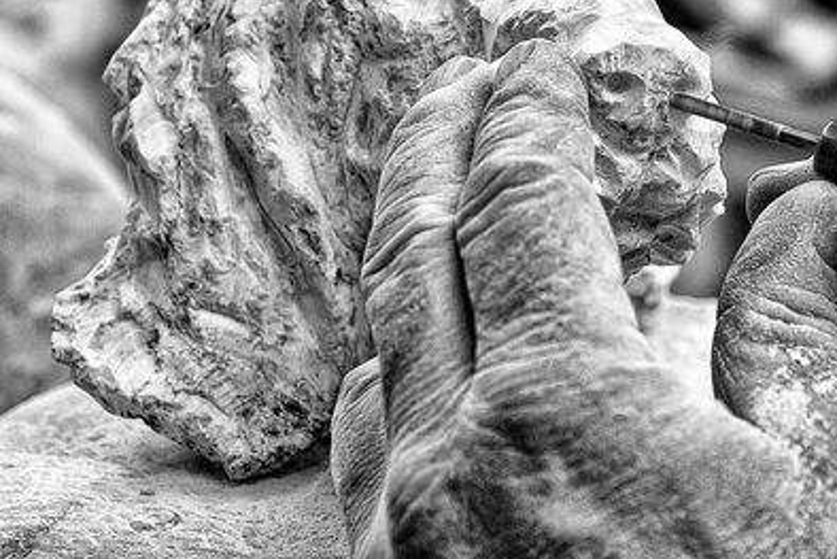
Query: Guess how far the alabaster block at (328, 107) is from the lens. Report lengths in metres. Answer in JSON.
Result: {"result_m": 0.519}
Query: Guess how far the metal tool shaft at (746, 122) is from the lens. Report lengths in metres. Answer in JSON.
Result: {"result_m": 0.446}
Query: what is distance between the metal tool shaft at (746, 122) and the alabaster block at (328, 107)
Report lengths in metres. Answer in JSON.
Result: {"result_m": 0.122}
